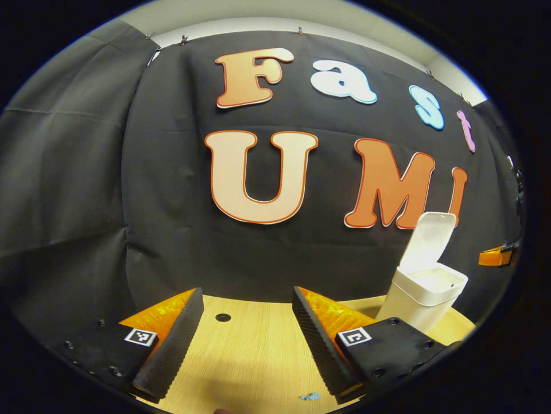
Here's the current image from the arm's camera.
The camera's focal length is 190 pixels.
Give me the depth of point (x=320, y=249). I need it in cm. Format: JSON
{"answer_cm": 57.4}
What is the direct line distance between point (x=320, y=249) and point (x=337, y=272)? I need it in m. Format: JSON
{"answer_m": 0.125}
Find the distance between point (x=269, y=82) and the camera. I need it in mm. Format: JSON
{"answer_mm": 495}
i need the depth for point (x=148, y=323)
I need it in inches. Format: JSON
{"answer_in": 2.6}
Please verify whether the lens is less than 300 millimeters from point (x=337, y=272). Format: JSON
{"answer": false}
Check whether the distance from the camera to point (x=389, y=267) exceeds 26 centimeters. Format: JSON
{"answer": true}
